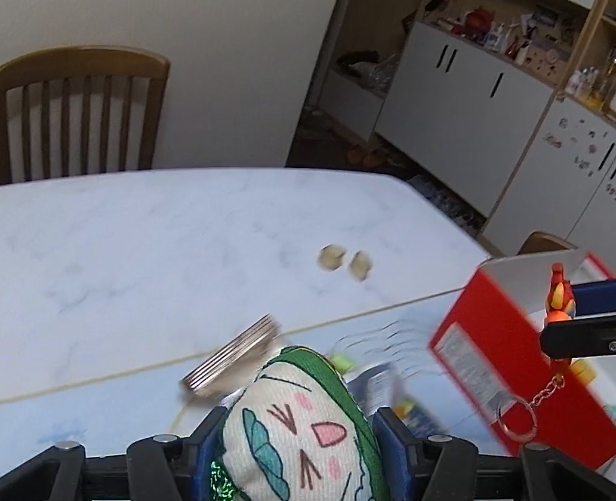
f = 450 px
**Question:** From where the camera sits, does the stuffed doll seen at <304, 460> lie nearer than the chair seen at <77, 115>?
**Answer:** yes

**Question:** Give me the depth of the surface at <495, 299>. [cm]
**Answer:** Roughly 37.1 cm from the viewpoint.

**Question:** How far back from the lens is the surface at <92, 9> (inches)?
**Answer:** About 35.4 in.

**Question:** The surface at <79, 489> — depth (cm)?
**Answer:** I'd estimate 7.1 cm.

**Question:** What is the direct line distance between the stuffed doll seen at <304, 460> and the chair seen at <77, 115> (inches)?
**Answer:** Somewhere around 45.4 in.

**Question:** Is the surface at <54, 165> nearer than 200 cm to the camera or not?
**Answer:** yes

